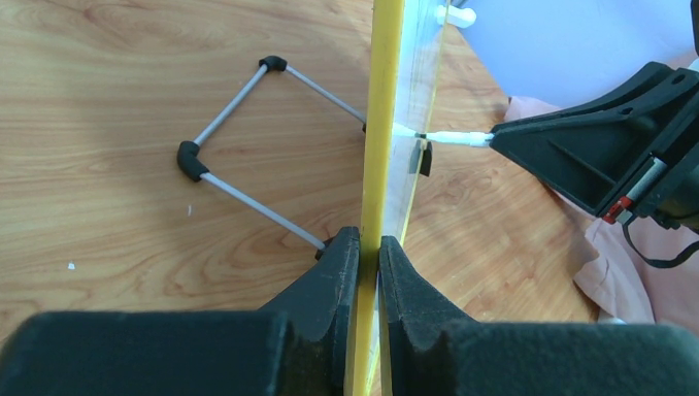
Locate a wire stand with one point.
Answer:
(228,111)

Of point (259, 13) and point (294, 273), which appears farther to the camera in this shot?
point (259, 13)

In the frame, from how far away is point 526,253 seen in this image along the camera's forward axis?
0.486 meters

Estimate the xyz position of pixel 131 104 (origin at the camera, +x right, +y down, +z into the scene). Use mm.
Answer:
(-124, -53, 257)

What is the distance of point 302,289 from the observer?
93 millimetres

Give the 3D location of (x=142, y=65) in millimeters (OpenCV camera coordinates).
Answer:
(-127, -82, 277)

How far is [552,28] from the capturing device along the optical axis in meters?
0.782

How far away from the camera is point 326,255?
119 mm

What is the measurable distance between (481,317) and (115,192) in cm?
28.4

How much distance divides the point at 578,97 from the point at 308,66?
1.929ft

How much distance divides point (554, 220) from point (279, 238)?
455 millimetres

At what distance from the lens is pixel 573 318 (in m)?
0.474

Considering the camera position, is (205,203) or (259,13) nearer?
(205,203)

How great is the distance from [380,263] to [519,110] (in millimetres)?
625

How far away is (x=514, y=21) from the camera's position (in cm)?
81.8

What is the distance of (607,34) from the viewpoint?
2.401 ft

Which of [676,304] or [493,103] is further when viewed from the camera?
[493,103]

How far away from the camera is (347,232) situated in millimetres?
139
